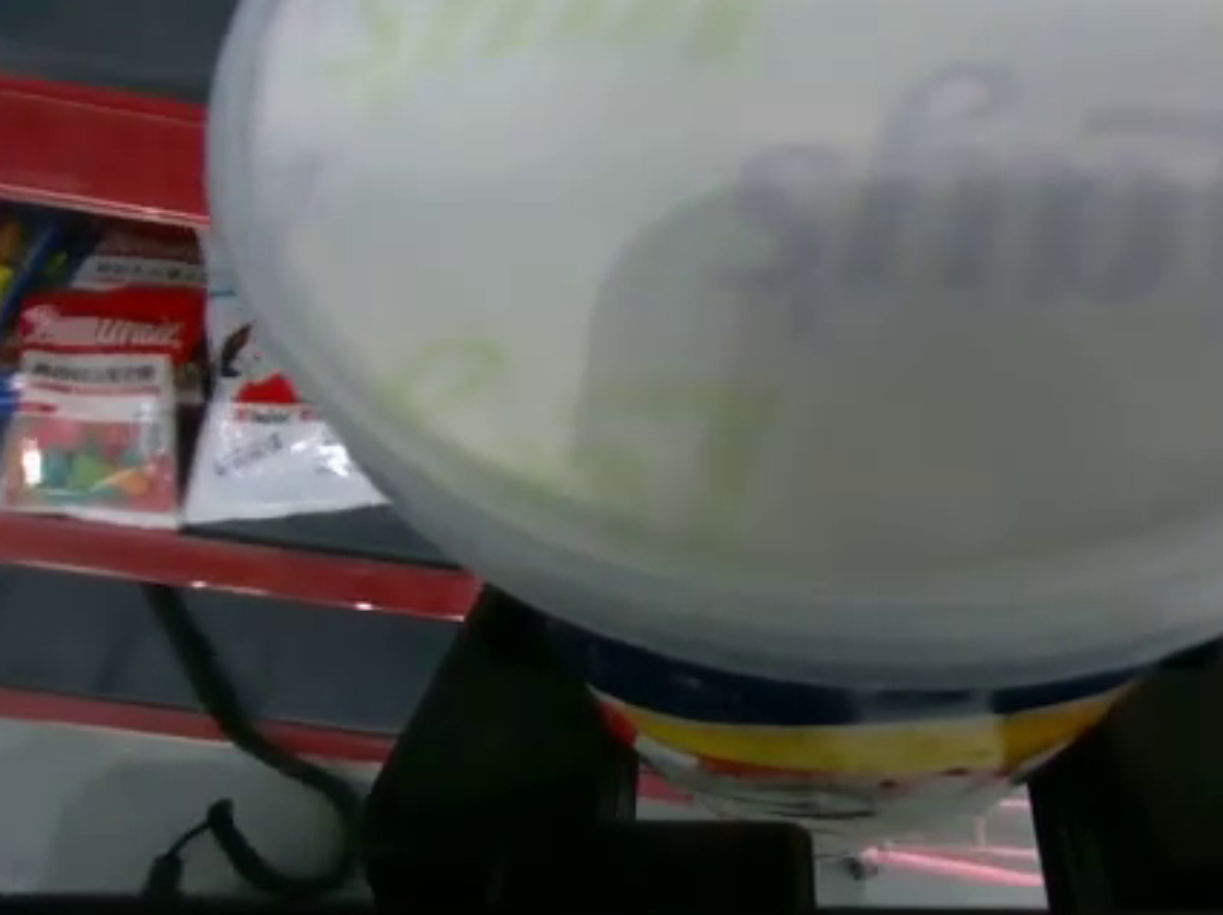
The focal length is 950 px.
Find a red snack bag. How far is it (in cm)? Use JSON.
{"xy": [90, 467], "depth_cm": 63.6}
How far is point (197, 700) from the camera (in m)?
0.972
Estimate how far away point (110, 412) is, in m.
0.640
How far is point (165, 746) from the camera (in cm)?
101.7
